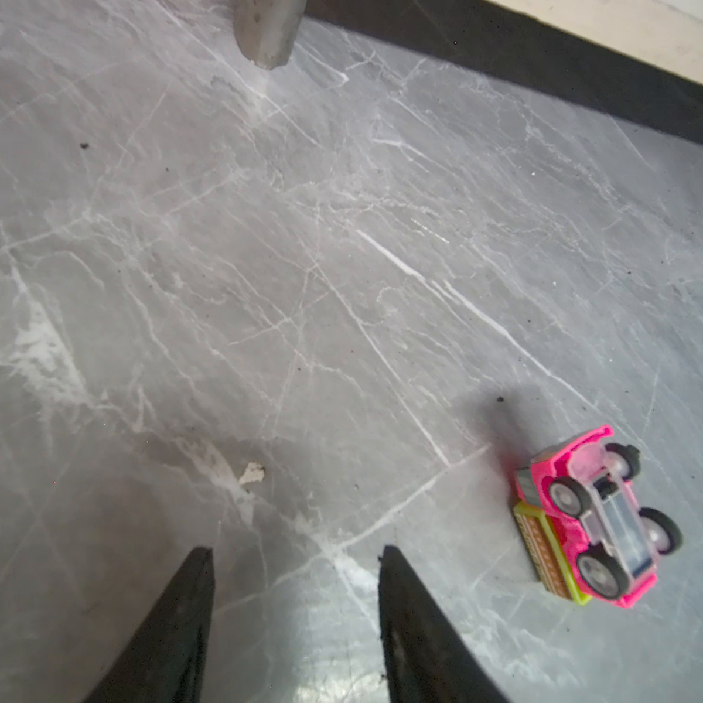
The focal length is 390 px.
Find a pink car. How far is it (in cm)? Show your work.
Pixel: (617, 538)
Edges: (560, 444), (652, 585)
Apparent span = √((652 − 560)² + (585 − 444)²) = 168 px
Physical span ≈ 5.0 cm
Distance = focal length × physical span / apparent span = 390 × 5.0 / 168 = 11.6 cm
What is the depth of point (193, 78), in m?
0.14
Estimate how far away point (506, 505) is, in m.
0.15
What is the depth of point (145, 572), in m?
0.11
